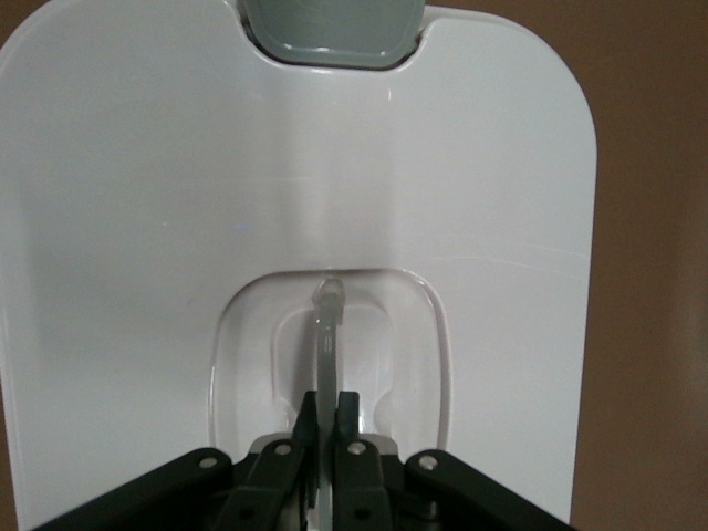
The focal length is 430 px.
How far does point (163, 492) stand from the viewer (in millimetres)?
98

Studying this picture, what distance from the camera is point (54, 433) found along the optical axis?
16.3 centimetres

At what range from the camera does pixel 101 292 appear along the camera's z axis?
0.515 ft

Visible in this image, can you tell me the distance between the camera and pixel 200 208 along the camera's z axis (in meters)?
0.155

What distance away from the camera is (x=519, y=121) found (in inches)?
6.89

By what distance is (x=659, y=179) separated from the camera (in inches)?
14.79

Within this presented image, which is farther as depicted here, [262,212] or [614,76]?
[614,76]

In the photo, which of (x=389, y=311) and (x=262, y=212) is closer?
(x=262, y=212)

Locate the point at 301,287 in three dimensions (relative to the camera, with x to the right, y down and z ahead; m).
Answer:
(-0.022, 0.007, 0.171)

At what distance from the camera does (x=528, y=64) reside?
170 millimetres

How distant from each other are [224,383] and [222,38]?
12.8 centimetres

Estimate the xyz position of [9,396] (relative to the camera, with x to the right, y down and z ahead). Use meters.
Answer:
(-0.129, 0.047, 0.158)

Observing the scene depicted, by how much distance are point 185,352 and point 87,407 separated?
4.3 cm

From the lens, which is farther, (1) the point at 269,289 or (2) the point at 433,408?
(2) the point at 433,408

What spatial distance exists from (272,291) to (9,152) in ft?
0.329

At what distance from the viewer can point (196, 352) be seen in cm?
16.7

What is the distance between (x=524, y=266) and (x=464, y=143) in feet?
0.198

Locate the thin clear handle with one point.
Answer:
(330, 331)
